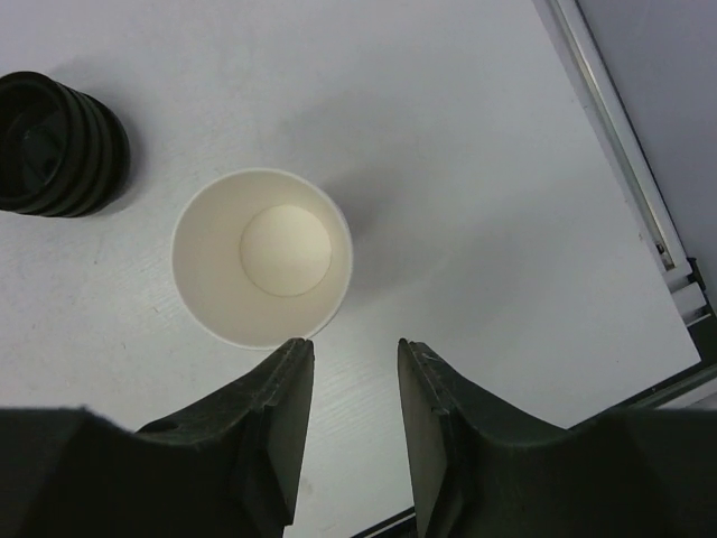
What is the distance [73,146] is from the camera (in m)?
0.27

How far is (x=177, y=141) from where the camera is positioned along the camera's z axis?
33.3 centimetres

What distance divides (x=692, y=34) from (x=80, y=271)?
18.73 inches

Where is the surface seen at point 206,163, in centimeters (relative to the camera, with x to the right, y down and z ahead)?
(-11.4, -7.9, 33.4)

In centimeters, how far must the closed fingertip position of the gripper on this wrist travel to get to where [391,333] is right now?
20.1

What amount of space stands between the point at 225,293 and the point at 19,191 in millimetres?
168

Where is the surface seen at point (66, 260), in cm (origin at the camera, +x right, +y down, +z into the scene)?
(-22.4, -0.5, 33.7)

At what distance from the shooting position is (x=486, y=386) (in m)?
0.35

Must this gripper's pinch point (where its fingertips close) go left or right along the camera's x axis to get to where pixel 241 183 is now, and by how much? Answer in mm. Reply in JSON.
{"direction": "left", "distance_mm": 54}

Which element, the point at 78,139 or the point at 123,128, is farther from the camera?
the point at 123,128

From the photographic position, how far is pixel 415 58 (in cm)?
33.2

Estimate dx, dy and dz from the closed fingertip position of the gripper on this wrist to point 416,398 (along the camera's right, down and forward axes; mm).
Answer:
(18, 15, -37)

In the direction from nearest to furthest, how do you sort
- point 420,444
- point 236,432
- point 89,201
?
1. point 236,432
2. point 420,444
3. point 89,201

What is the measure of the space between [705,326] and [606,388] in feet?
0.33

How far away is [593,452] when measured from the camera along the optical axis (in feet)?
0.12

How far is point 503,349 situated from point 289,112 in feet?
0.81

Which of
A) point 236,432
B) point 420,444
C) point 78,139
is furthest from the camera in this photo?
point 78,139

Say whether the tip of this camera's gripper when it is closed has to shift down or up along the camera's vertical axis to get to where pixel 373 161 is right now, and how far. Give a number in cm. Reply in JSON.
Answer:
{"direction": "up", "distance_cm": 9.9}

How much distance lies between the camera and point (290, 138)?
0.33 m

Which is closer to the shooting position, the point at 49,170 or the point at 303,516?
the point at 49,170

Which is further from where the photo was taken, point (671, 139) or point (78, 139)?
point (671, 139)

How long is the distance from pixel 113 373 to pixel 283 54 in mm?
280

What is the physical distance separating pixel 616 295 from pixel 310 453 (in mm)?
273

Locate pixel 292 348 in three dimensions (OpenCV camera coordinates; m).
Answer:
(-0.018, 0.023, 0.127)

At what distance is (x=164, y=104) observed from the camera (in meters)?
0.33

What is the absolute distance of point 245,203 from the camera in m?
0.25

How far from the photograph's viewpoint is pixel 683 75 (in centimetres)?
32.1
